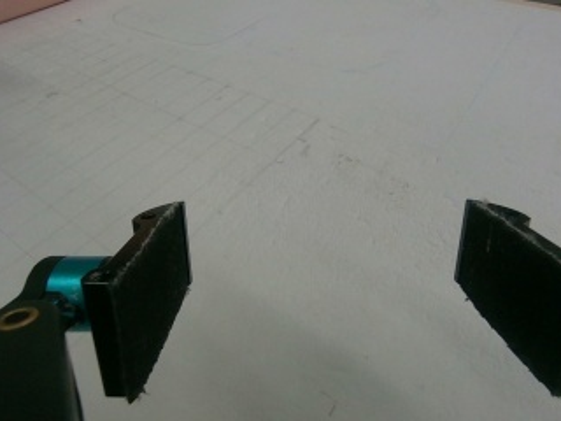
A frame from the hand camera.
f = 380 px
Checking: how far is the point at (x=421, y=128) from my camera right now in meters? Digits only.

0.232

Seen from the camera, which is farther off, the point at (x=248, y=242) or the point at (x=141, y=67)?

point at (x=141, y=67)

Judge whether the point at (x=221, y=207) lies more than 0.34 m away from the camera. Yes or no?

No

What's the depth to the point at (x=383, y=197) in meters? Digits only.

0.195

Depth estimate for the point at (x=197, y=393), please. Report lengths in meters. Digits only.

0.136

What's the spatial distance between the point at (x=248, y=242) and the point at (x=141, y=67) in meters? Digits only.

0.204

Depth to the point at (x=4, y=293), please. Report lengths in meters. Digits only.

0.168

